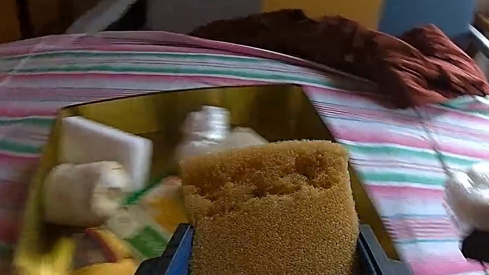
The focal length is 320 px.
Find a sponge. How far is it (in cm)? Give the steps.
Location: (272, 212)
Edge pixels: (193, 224), (355, 210)
Size in pixels = √((355 - 193)² + (224 - 210)²) = 163 px
True size ≈ 6.0 cm
Depth = focal length · true size / size in pixels = 320 · 6.0 / 163 = 11.8 cm
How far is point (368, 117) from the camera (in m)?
0.42
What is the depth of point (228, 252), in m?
0.11
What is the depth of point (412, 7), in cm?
92.3
